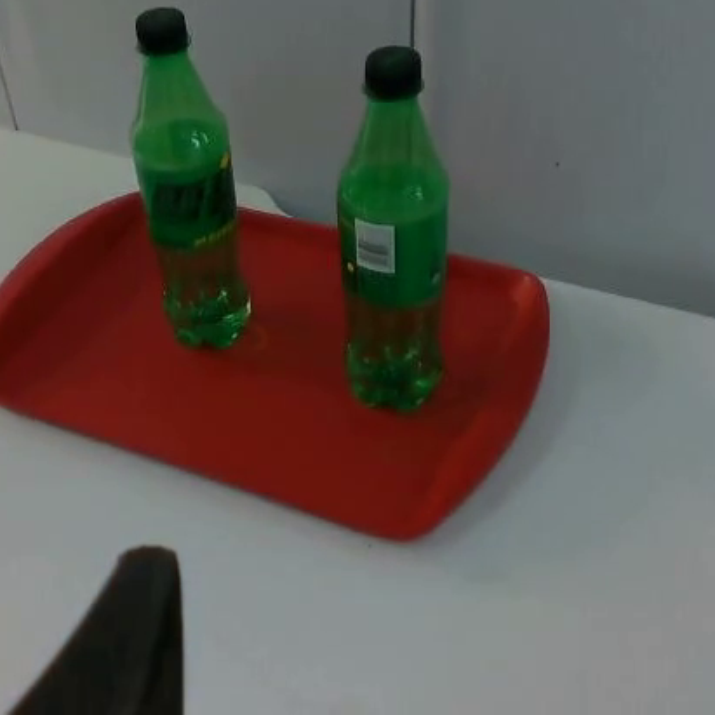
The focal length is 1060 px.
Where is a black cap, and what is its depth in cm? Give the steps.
Location: (394, 66)
Edges: (366, 73), (420, 73)
Size in pixels = 420 − 366 = 54 px
Real size ≈ 2.7 cm
Depth = focal length × real size / size in pixels = 1060 × 2.7 / 54 = 53.0 cm
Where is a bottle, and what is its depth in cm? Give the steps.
Location: (181, 136)
Edges: (139, 185), (232, 171)
Size in pixels = √((232 − 139)² + (185 − 171)²) = 94 px
Real size ≈ 5.9 cm
Depth = focal length × real size / size in pixels = 1060 × 5.9 / 94 = 66.5 cm
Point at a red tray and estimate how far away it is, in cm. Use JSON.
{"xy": [73, 350], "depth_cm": 76.0}
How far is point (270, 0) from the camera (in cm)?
78.1
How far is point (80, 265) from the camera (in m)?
0.819
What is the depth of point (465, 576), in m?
0.592
